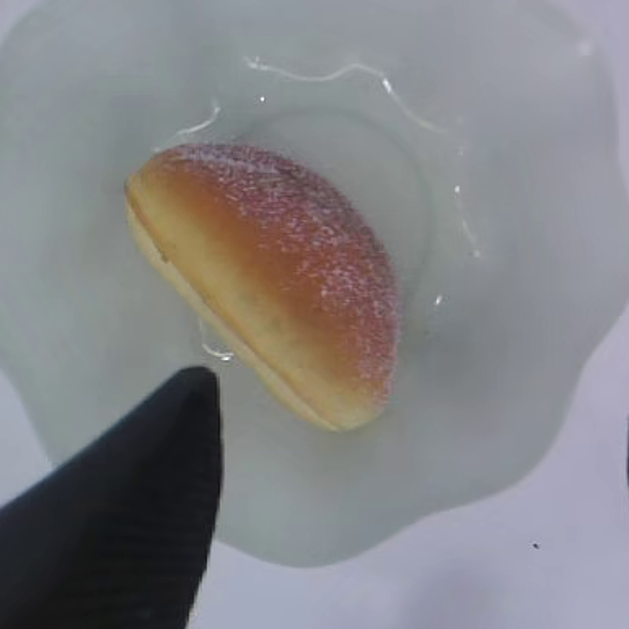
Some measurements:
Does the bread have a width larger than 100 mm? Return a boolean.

false

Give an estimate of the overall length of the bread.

102 mm

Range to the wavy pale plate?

303 mm

